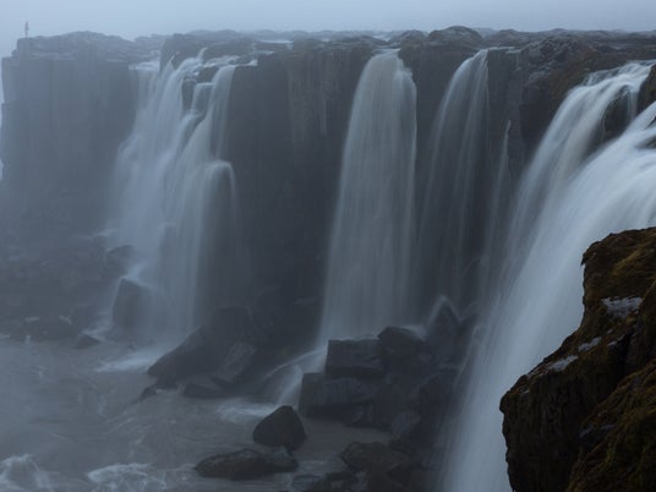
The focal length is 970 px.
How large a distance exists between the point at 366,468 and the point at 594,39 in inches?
689

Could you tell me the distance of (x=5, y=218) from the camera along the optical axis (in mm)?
55327

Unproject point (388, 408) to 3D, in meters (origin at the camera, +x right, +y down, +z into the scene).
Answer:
(1.72, 4.59, 27.42)

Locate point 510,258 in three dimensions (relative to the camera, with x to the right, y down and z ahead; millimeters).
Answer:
(4279, 301, 22718)

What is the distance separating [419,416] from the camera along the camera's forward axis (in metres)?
25.9

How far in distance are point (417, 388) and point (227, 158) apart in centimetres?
1579

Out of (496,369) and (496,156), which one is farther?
(496,156)

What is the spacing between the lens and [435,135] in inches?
1232

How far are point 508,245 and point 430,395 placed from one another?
511cm

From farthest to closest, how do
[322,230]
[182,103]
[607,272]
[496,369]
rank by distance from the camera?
[182,103]
[322,230]
[496,369]
[607,272]

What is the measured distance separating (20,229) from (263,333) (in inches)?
941

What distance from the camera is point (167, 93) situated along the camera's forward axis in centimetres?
4892

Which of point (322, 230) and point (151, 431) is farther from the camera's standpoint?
point (322, 230)

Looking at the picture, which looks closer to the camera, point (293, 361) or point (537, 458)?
point (537, 458)

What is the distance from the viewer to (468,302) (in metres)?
30.4

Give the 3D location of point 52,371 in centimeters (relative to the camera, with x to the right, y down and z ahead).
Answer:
(-959, 436, 3387)

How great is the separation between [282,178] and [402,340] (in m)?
11.1

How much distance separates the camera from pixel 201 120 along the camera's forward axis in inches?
1629

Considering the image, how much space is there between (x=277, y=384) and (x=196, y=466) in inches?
254

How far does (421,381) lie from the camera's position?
27.8 m

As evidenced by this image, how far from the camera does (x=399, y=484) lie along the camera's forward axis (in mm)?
22166

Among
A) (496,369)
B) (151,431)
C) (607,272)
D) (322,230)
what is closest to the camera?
(607,272)

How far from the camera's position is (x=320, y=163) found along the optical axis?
36536mm
